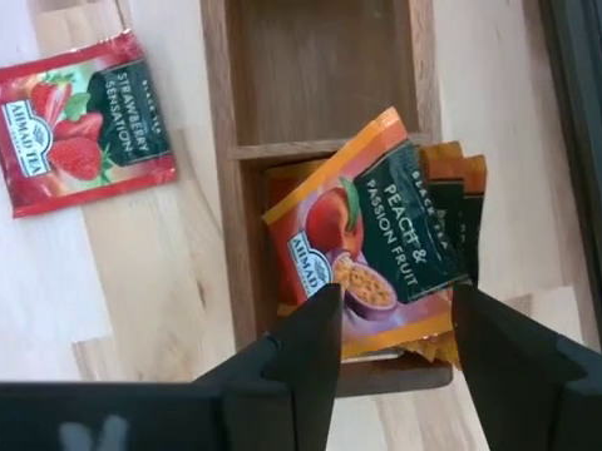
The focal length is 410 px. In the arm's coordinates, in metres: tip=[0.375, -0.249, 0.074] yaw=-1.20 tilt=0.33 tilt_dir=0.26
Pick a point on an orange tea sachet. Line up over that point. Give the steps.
Orange tea sachet: at (370, 238)
Where the gripper would land: (391, 290)
Offset right in the image ~ -0.006 m
Offset up in the image ~ 0.015 m
Image right, in the arm's axes = (cos(yaw), sin(yaw)) = (cos(-1.20), sin(-1.20)) = (0.362, -0.932)
Image up, in the arm's axes = (-sin(yaw), cos(yaw)) = (0.932, 0.362)
Move = offset right * image right + offset up * image up = -0.006 * (0.362, -0.932) + 0.015 * (0.932, 0.362) = (0.012, 0.011) m
New position = tip + move = (0.375, -0.249) + (0.012, 0.011) = (0.387, -0.238) m
Length of the move = sqrt(0.012**2 + 0.011**2) = 0.016 m
Already lined up (within 0.02 m)? 0.016 < 0.02, so yes
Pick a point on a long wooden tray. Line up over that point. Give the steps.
Long wooden tray: at (226, 188)
Where the gripper would land: (391, 290)
Offset right in the image ~ -0.054 m
Offset up in the image ~ 0.032 m
Image right, in the arm's axes = (cos(yaw), sin(yaw)) = (cos(-1.20), sin(-1.20)) = (0.362, -0.932)
Image up, in the arm's axes = (-sin(yaw), cos(yaw)) = (0.932, 0.362)
Move = offset right * image right + offset up * image up = -0.054 * (0.362, -0.932) + 0.032 * (0.932, 0.362) = (0.010, 0.062) m
New position = tip + move = (0.375, -0.249) + (0.010, 0.062) = (0.385, -0.187) m
Length of the move = sqrt(0.010**2 + 0.062**2) = 0.063 m
Already lined up (within 0.02 m)? 0.063 >= 0.02, so no
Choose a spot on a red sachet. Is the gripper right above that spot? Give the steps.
Red sachet: at (75, 119)
Where the gripper would land: (391, 290)
Offset right in the image ~ -0.130 m
Offset up in the image ~ 0.063 m
Image right, in the arm's axes = (cos(yaw), sin(yaw)) = (cos(-1.20), sin(-1.20)) = (0.362, -0.932)
Image up, in the arm's axes = (-sin(yaw), cos(yaw)) = (0.932, 0.362)
Move = offset right * image right + offset up * image up = -0.130 * (0.362, -0.932) + 0.063 * (0.932, 0.362) = (0.012, 0.144) m
New position = tip + move = (0.375, -0.249) + (0.012, 0.144) = (0.387, -0.105) m
Length of the move = sqrt(0.012**2 + 0.144**2) = 0.144 m
Lined up (within 0.02 m)? 0.144 >= 0.02, so no
